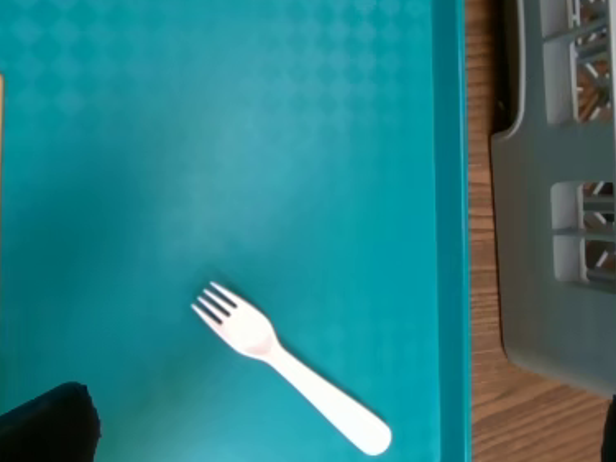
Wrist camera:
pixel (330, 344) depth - 337mm
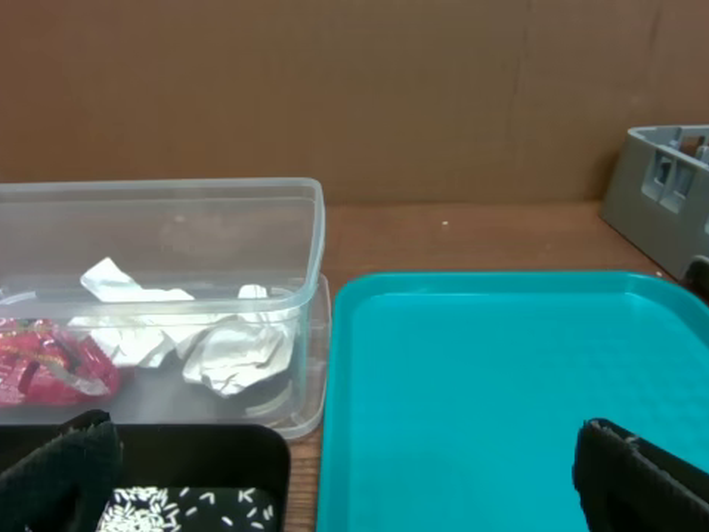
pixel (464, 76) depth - 549mm
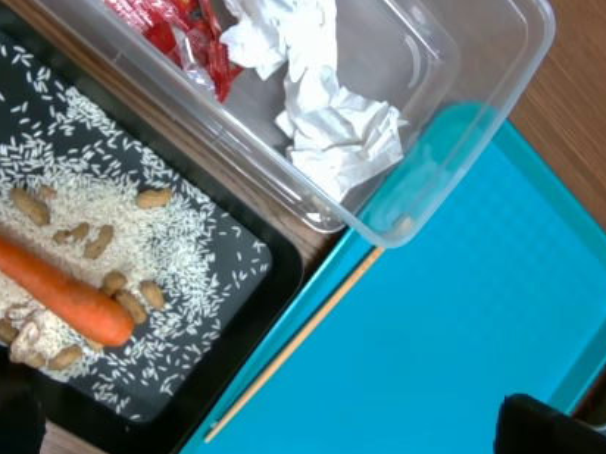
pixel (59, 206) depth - 307mm
